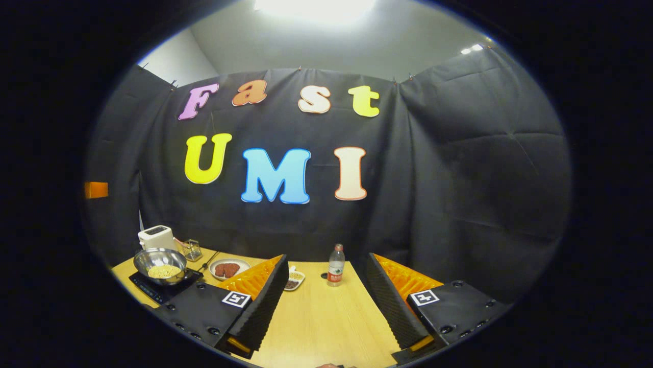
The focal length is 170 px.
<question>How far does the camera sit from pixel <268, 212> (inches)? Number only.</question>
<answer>31.9</answer>
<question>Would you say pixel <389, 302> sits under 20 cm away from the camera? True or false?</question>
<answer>True</answer>
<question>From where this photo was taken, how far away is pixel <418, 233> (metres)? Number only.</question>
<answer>0.676</answer>
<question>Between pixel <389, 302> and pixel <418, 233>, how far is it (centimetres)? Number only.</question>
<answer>74.1</answer>
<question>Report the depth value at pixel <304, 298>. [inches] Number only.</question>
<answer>18.4</answer>
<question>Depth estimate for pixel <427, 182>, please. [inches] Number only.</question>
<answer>26.9</answer>
